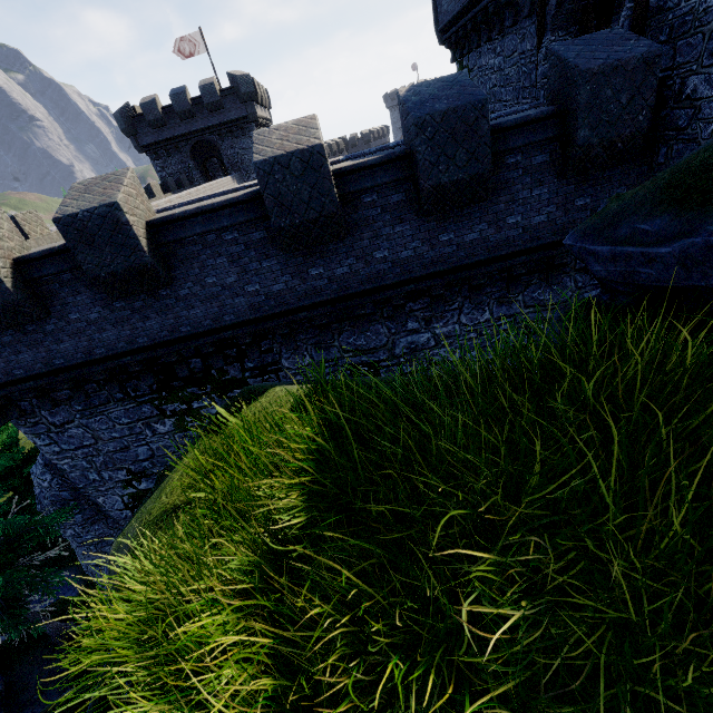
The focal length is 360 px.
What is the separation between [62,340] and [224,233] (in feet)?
16.0

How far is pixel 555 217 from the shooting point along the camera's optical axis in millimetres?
7898

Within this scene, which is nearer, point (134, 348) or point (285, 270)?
point (285, 270)

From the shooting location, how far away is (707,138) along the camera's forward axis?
6266mm

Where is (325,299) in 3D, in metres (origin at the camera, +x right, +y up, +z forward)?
(-0.72, 1.35, 8.41)

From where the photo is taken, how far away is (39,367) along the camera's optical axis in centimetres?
884

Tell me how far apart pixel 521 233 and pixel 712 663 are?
7.99 m

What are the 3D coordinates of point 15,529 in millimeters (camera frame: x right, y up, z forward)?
(-7662, -3888, 8000)

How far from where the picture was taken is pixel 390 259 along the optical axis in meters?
8.09

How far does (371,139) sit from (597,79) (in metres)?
72.9

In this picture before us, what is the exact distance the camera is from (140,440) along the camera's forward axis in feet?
35.9

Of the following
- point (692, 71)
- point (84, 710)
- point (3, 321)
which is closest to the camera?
point (84, 710)

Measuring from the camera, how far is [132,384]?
32.4ft

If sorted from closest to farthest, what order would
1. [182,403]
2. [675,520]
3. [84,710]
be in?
1. [675,520]
2. [84,710]
3. [182,403]

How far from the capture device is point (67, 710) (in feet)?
18.9

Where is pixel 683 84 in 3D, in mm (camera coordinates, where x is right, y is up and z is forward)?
(5919, 4931, 6453)

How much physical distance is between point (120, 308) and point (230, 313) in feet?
8.00

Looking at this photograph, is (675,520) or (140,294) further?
(140,294)

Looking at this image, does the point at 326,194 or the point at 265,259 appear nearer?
the point at 326,194

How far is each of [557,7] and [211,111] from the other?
29.3 meters

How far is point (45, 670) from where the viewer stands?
34.0ft

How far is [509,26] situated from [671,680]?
1532cm

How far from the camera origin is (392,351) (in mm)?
9953
